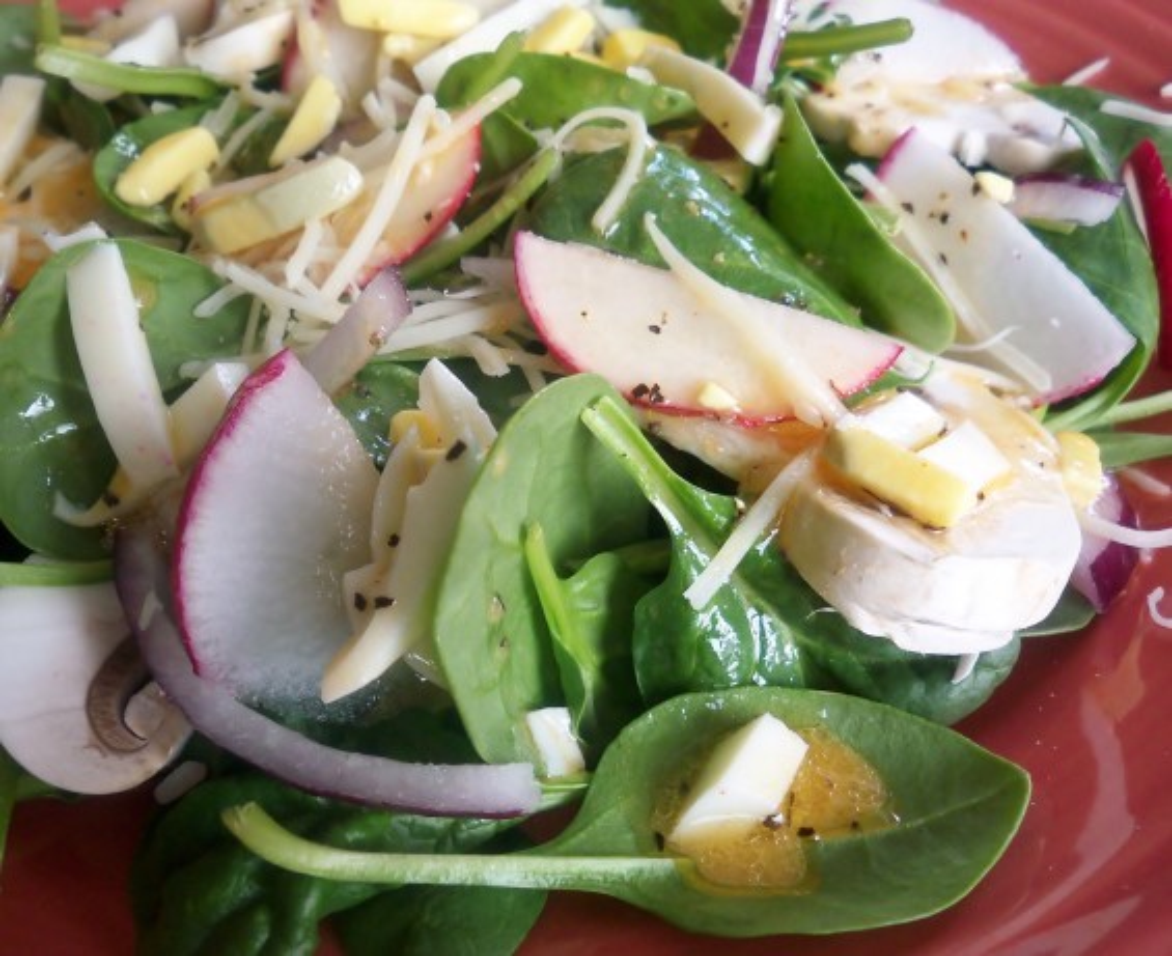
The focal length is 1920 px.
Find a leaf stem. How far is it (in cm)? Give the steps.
Position in the image: (442, 865)
Edges: (222, 820), (675, 878)
Apparent size = √((675 − 222)² + (878 − 820)²) = 457 px
Real size ≈ 4.5 cm
Distance from the camera = focal length × real size / apparent size = 1920 × 4.5 / 457 = 18.9 cm
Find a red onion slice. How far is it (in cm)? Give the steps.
Position in the image: (285, 741)
Edges: (119, 596), (517, 816)
Apparent size = √((517 − 119)² + (816 − 596)²) = 455 px
Real size ≈ 4.7 cm
Distance from the camera = focal length × real size / apparent size = 1920 × 4.7 / 455 = 19.8 cm
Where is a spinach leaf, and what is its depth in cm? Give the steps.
Position in the image: (648, 770)
Edges: (256, 851), (1027, 801)
Apparent size = √((1027 − 256)² + (851 − 801)²) = 773 px
Real size ≈ 7.9 cm
Distance from the camera = focal length × real size / apparent size = 1920 × 7.9 / 773 = 19.6 cm
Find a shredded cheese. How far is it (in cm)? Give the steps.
Position in the image: (382, 200)
Edges: (332, 299), (434, 98)
Apparent size = √((434 − 332)² + (299 − 98)²) = 225 px
Real size ≈ 2.7 cm
Distance from the camera = focal length × real size / apparent size = 1920 × 2.7 / 225 = 23.0 cm
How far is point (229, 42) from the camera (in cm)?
25.9
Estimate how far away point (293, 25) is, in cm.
26.1
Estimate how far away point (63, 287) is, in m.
0.216
